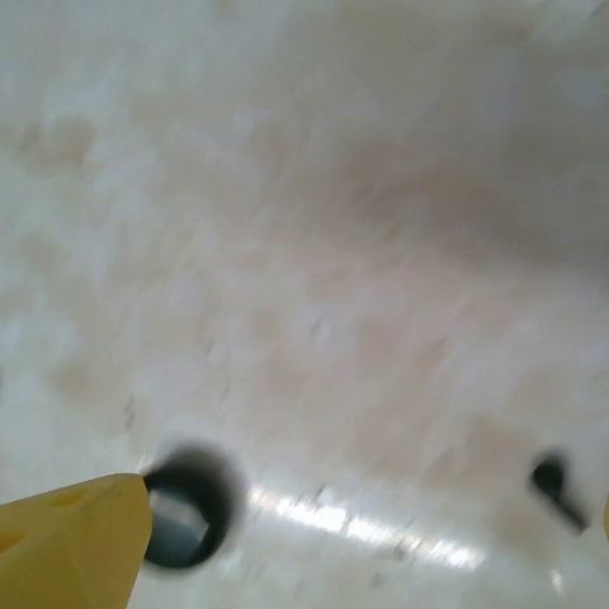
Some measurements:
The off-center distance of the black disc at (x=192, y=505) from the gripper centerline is 8.4 cm left.
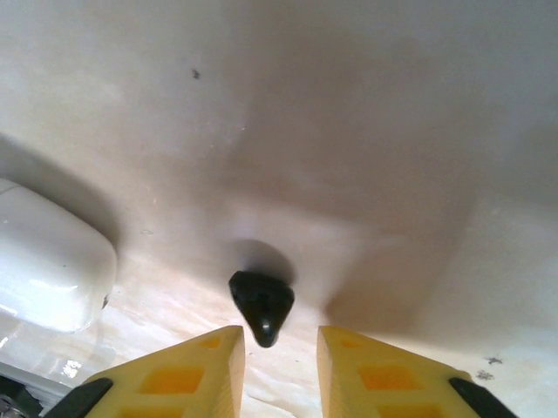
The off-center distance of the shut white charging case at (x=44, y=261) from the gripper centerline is 5.6 cm left.
